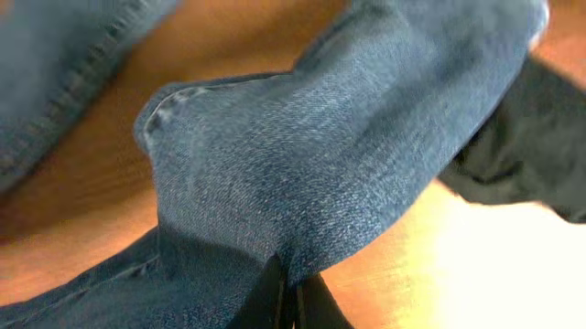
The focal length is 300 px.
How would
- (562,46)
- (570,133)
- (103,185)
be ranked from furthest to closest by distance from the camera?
(103,185) → (562,46) → (570,133)

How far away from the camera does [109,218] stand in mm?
326

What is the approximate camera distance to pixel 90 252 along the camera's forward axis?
13.11 inches

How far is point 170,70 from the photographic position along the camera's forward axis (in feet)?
1.002

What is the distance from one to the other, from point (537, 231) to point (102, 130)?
17.37 inches

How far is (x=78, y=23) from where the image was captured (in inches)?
10.79

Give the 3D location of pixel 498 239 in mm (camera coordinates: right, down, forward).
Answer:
(193, 71, 274)

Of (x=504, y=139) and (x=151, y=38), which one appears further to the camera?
(x=151, y=38)

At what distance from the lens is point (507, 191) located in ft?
0.740

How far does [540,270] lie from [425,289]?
10.2 cm

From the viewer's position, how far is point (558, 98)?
0.687 feet

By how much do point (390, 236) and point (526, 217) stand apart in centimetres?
12.1

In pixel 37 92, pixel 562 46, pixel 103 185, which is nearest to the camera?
pixel 562 46

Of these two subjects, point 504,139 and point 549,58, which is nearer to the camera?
point 504,139

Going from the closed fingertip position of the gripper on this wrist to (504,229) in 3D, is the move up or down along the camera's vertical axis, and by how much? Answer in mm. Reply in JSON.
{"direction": "down", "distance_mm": 27}

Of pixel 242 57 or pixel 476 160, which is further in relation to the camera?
pixel 242 57

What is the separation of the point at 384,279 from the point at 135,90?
32.2cm

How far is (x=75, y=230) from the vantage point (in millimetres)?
335

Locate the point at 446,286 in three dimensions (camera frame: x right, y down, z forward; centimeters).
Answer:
(15.1, 12.0, 28.6)

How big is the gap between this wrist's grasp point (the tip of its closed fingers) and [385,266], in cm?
23.3

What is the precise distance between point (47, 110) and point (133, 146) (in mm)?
83

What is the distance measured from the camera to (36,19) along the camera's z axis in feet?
0.885

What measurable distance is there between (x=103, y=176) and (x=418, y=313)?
0.360m

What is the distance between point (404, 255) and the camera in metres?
0.292

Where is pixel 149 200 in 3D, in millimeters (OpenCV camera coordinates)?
(-149, 40, 314)

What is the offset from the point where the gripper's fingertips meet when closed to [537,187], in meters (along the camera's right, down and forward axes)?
(0.181, -0.017, 0.120)

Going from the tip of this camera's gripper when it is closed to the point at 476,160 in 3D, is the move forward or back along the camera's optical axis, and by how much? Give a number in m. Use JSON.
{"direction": "forward", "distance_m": 0.130}
